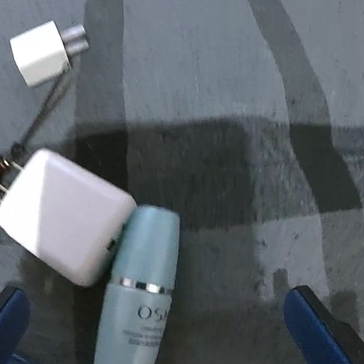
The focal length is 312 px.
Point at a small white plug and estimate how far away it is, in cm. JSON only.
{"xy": [41, 61], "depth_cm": 15.2}
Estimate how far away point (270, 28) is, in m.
0.174
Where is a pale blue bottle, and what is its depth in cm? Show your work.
Position in the image: (136, 309)
Edge pixels: (102, 305), (167, 319)
Apparent size = √((167 - 102)² + (319 - 305)²) = 66 px
Actual size ≈ 2.5 cm
Depth = focal length · actual size / apparent size = 312 · 2.5 / 66 = 11.8 cm
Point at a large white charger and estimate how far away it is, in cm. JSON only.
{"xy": [62, 217], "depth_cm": 11.9}
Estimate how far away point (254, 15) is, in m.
0.178
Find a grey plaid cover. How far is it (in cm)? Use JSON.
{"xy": [315, 76], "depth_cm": 16.2}
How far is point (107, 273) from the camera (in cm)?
13.1
